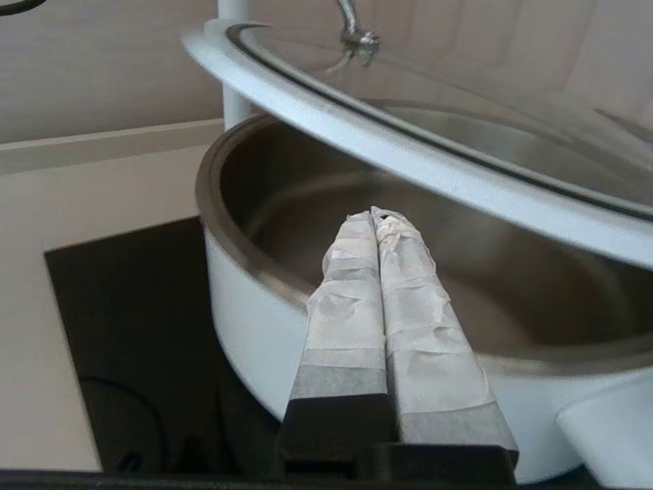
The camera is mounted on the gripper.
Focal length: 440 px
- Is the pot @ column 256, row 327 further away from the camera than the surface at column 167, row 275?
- No
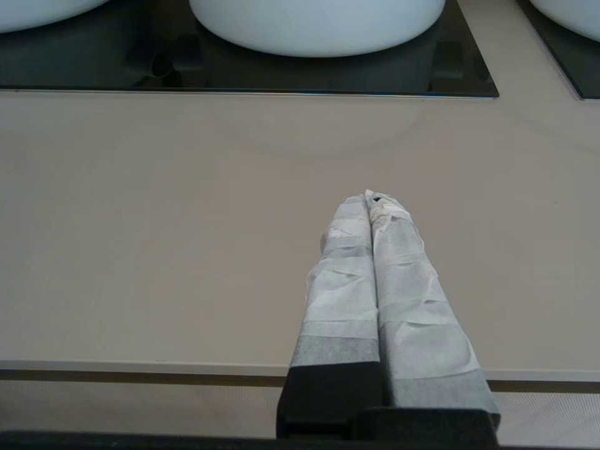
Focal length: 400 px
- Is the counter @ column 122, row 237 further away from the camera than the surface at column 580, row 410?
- Yes
